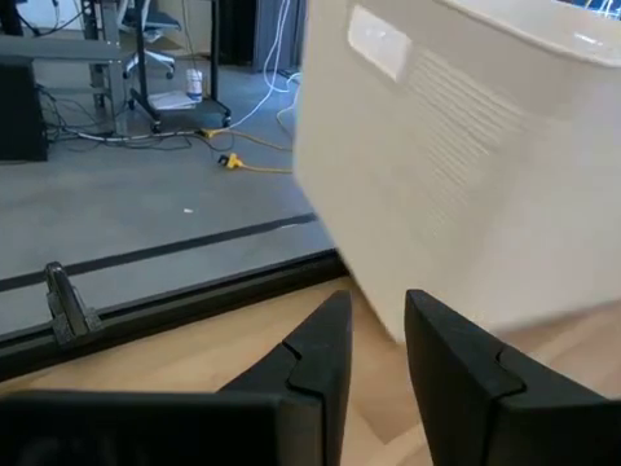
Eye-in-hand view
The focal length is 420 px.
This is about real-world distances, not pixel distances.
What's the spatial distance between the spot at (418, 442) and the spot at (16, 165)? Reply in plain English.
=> Just about 2408 millimetres.
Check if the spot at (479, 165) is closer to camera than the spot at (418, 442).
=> Yes
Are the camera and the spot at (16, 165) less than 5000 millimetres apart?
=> Yes
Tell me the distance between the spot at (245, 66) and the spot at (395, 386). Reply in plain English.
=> Straight line: 4198 millimetres.
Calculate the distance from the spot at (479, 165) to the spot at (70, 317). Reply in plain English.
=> ~242 millimetres
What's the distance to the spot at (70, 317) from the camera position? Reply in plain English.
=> The camera is 254 millimetres from the spot at (70, 317).
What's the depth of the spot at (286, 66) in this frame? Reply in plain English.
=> It's about 3949 millimetres away.
